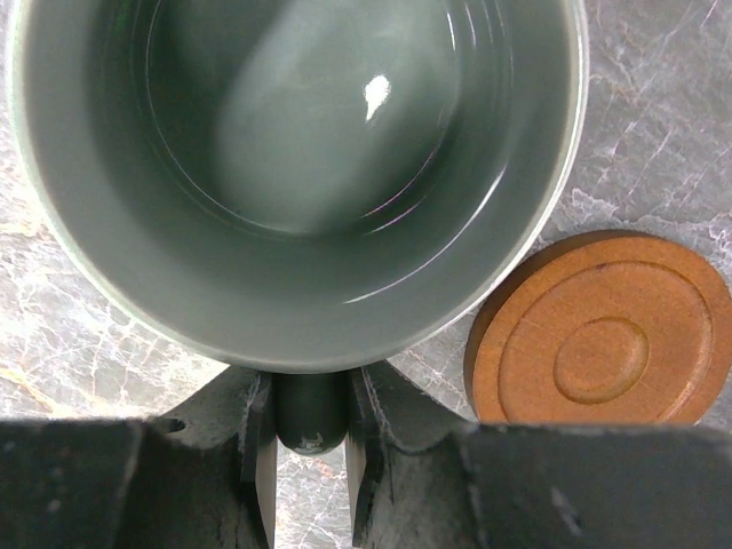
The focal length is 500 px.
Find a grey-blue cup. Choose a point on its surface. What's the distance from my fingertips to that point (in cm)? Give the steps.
Where the fingertips would meet: at (314, 332), depth ≈ 15.0 cm
Grey-blue cup: at (296, 154), depth ≈ 13.2 cm
Forward = object depth - fingertip depth = 13.2 - 15.0 = -1.8 cm
Right of the fingertips ≈ -0.5 cm
Down from the fingertips ≈ -4.9 cm
Distance = sqrt(forward^2 + right^2 + down^2) = sqrt((-1.8)^2 + (-0.5)^2 + (-4.9)^2) = 5.2 cm
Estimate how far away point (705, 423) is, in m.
0.226
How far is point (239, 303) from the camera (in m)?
0.104
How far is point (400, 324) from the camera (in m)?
0.098
